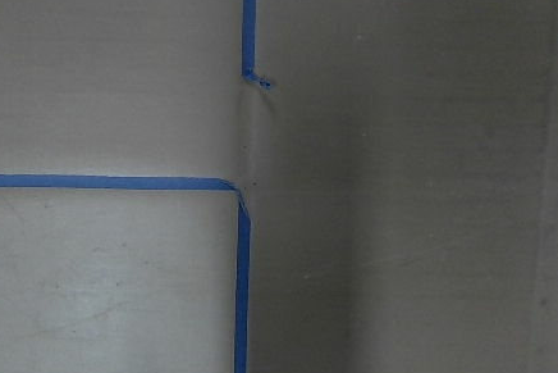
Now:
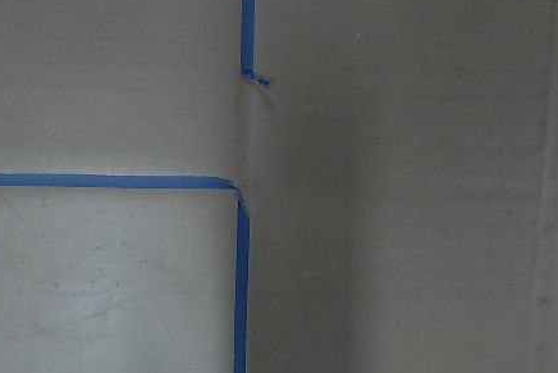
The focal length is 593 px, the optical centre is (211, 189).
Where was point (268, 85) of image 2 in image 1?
[269, 86]
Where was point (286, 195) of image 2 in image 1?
[286, 196]
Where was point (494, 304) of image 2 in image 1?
[494, 305]
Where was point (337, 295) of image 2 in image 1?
[337, 296]
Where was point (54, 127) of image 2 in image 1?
[55, 128]
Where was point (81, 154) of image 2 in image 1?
[82, 155]
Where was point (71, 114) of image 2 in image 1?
[72, 115]
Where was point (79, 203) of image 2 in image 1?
[80, 204]
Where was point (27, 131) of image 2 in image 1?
[28, 132]
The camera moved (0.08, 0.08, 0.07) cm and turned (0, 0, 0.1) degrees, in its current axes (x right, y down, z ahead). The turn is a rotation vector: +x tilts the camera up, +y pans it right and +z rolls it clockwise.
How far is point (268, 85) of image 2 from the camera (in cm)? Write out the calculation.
Match in image 1: (269, 86)
Lens distortion: small
With the camera's turn undone = (269, 86) rotated by (0, 0, -0.1) degrees = (269, 86)
Parallax in x = 269 - 268 = 1 px, too small to triangulate
Estimated depth ~ 46.5 cm
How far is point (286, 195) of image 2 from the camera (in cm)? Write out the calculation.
Match in image 1: (286, 196)
Lens distortion: small
With the camera's turn undone = (286, 196) rotated by (0, 0, -0.1) degrees = (286, 196)
Parallax in y = 196 - 195 = 1 px, too small to triangulate
Estimated depth ~ 47.4 cm
